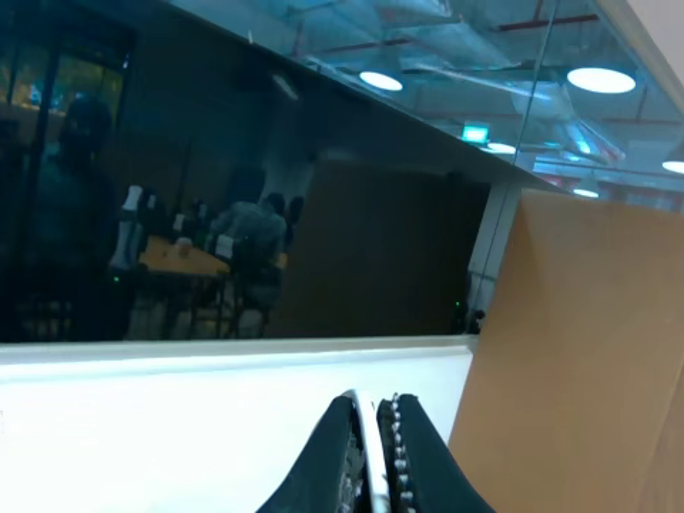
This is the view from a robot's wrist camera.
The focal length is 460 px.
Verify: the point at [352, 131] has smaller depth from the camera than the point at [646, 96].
Yep
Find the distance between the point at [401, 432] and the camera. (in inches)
3.0 in
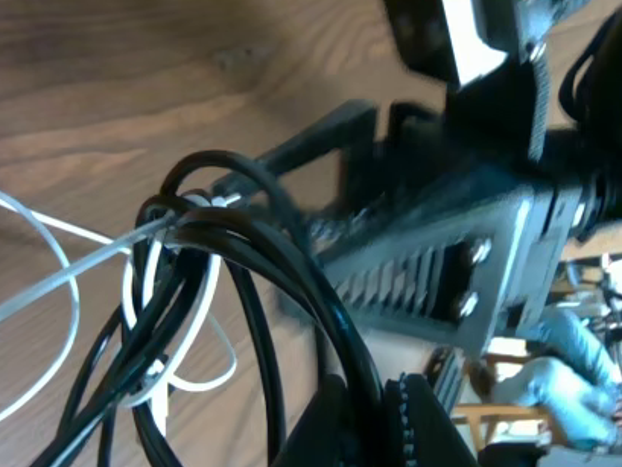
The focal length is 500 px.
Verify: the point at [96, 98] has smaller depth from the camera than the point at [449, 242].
Nope
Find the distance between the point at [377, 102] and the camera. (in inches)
24.5 in
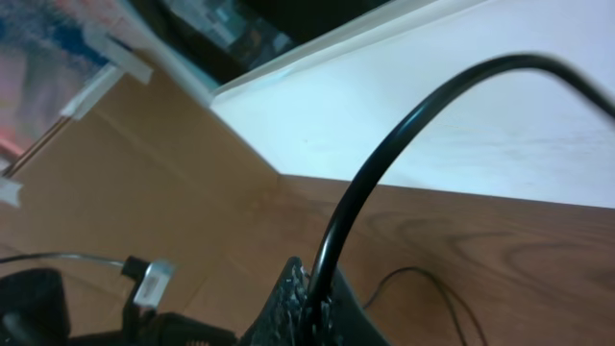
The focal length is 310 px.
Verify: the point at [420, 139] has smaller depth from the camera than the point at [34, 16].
Yep
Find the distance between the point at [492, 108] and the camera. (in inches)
16.2 in
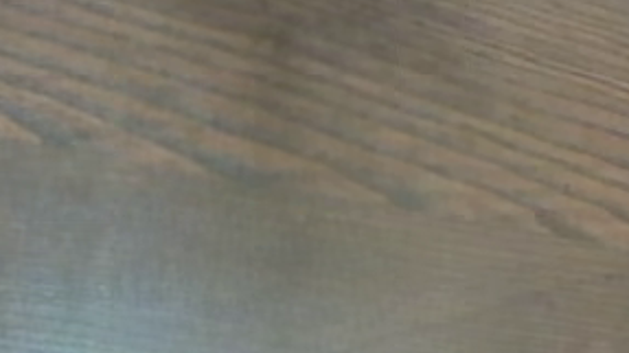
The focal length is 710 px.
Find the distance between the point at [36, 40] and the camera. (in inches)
13.2 in
